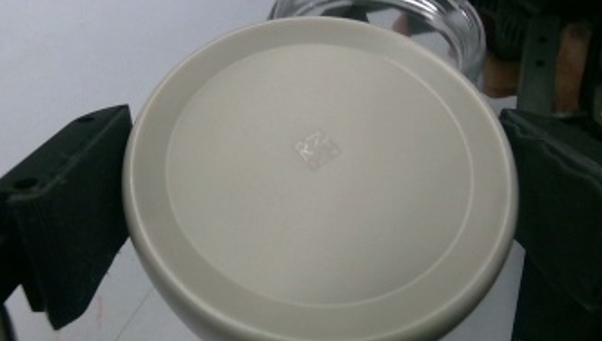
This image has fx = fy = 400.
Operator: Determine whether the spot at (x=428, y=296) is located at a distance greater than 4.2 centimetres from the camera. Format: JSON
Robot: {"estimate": true}
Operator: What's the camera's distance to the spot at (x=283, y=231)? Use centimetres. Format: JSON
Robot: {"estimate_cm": 7.3}
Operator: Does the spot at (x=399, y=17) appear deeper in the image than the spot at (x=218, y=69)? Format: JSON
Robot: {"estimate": true}
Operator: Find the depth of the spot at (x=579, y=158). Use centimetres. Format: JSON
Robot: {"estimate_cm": 7.1}
